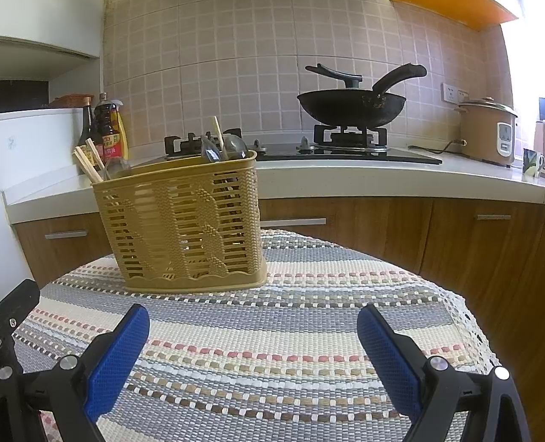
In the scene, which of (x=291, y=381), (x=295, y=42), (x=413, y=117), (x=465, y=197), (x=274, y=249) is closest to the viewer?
(x=291, y=381)

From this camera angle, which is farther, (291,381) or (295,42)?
(295,42)

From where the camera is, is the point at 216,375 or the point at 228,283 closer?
the point at 216,375

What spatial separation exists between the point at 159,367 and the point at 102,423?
7.7 cm

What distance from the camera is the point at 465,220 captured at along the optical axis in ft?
1.511

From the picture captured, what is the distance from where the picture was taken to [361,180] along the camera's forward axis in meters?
0.414

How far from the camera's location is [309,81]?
891 millimetres

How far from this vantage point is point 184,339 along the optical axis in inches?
8.65

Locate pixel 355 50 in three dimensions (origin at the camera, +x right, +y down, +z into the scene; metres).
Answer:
(0.337, -0.679, 0.841)

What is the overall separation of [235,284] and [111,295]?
17.0cm

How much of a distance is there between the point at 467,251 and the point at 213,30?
43.42 inches

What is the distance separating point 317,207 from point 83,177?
668mm

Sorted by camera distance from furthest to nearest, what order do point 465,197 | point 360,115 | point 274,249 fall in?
1. point 360,115
2. point 465,197
3. point 274,249

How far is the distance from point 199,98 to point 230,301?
878 millimetres

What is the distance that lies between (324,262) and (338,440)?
22.9 centimetres

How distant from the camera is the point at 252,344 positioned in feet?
0.705

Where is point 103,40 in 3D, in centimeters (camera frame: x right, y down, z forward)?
(-71.8, -82.5, 76.4)

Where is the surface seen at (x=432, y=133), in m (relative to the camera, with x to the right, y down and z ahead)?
(0.704, -0.393, 0.950)

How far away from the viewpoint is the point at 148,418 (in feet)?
0.451

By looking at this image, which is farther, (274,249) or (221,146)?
(274,249)

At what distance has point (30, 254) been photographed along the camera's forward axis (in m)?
0.469

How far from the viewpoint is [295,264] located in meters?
0.335

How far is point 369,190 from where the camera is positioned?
1.379 ft
